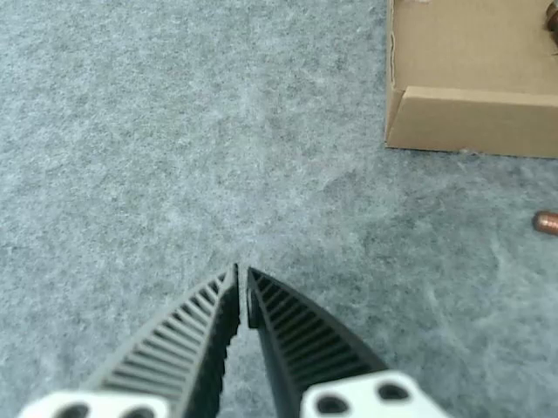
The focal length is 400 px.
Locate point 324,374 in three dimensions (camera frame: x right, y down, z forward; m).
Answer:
(0.011, 0.035, 0.082)

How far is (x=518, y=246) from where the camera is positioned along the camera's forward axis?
17.0 cm

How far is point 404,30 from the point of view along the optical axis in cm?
22.0

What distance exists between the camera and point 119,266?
7.36 inches

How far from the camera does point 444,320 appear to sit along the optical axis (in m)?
0.16

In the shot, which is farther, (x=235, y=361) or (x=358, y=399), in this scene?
(x=235, y=361)

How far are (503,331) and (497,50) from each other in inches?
5.90

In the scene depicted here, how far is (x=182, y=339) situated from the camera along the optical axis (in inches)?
3.70

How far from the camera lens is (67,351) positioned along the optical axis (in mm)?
174

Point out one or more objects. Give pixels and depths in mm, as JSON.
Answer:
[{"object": "cardboard box", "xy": [471, 122], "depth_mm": 171}]

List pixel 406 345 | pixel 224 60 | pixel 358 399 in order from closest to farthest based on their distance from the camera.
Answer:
1. pixel 358 399
2. pixel 406 345
3. pixel 224 60

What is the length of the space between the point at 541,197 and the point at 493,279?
0.05m

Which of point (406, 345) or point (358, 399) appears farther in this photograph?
point (406, 345)

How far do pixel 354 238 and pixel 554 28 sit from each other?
165mm

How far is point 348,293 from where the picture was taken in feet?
0.55

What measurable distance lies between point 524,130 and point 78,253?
210mm

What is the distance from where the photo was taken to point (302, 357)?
8.8 cm

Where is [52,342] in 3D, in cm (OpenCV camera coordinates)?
(-9.8, 6.0, 17.7)
